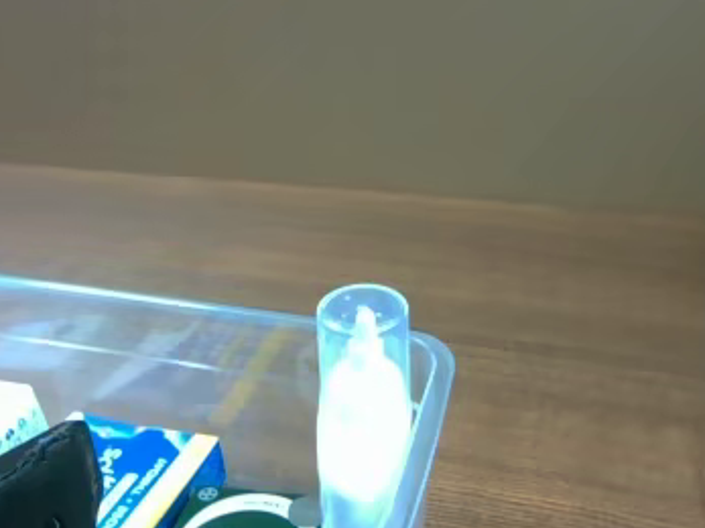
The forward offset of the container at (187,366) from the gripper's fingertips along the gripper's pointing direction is 17.8 centimetres.
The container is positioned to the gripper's left.
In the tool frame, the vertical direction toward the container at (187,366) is down.
